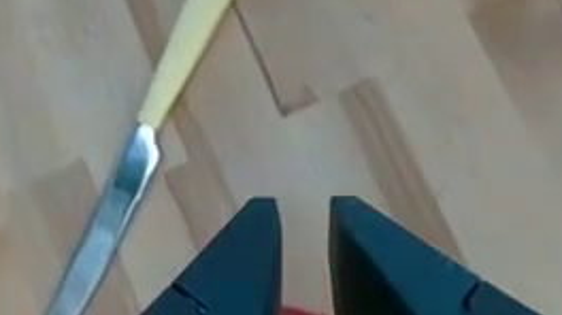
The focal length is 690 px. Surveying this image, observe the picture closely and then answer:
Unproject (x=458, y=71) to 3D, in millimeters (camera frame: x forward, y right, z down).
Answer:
(287, 73, -36)

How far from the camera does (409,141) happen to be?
0.287 meters

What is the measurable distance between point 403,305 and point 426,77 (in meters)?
0.225

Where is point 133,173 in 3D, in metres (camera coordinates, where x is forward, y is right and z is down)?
(0.298, -0.064, 0.007)

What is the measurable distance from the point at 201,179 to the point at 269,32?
0.070 metres

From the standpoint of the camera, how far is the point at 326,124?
292 millimetres

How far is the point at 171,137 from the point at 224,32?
51 mm

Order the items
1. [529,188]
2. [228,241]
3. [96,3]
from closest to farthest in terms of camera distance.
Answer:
[228,241] < [529,188] < [96,3]

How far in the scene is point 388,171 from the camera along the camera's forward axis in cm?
28.7

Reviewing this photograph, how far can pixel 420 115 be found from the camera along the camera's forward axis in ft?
0.944

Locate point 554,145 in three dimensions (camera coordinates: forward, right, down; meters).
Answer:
(0.280, 0.108, -0.005)

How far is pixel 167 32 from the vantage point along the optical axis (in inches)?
11.97

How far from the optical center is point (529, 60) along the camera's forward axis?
0.933ft

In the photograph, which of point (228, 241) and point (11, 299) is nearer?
point (228, 241)

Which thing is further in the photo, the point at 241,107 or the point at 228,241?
the point at 241,107

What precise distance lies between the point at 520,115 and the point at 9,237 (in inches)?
8.81

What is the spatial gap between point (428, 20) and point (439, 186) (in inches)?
2.73

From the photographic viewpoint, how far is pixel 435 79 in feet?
0.946

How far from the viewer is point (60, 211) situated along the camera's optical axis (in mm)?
303

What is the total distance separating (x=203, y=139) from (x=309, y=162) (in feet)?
0.153

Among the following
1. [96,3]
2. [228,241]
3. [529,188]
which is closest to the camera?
[228,241]

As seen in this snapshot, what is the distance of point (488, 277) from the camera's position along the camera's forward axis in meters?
0.279

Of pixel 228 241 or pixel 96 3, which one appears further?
pixel 96 3
